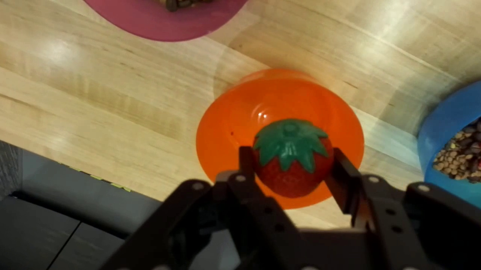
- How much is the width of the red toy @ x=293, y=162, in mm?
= 39
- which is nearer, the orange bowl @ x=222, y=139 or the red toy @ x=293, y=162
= red toy
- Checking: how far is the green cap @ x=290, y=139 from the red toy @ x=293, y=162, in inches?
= 0.5
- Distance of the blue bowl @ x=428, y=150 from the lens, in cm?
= 19.5
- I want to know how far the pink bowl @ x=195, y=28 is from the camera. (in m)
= 0.174
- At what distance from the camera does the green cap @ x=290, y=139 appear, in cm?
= 13.9
